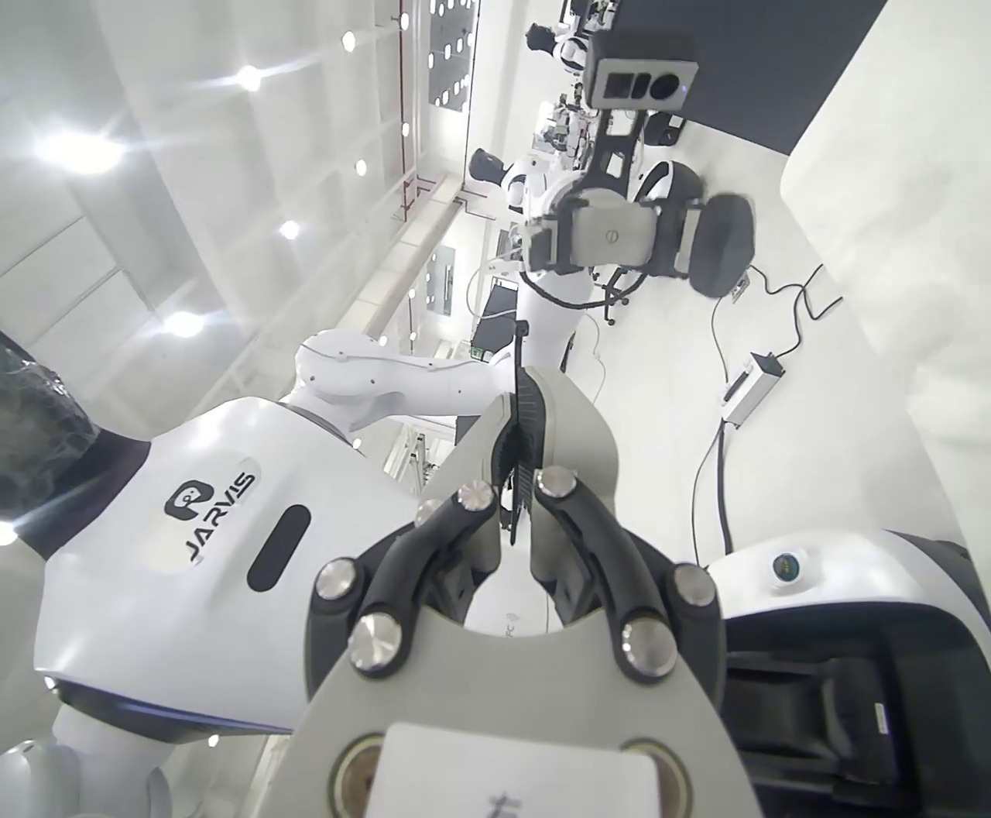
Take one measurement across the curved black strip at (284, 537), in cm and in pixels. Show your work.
Actual size ≈ 7.0 cm
Endpoints: (254, 590), (302, 506)
Size in pixels = √((302 − 254)² + (590 − 506)²) = 97 px
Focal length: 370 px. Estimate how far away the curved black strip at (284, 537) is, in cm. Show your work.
Depth = focal length × actual size / size in pixels = 370 × 7.0 / 97 = 26.7 cm
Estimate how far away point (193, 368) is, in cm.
312.8
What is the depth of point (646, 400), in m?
2.174
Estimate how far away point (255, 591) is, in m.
0.265
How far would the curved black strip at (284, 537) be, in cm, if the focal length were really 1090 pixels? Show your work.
Depth = focal length × actual size / size in pixels = 1090 × 7.0 / 97 = 78.7 cm
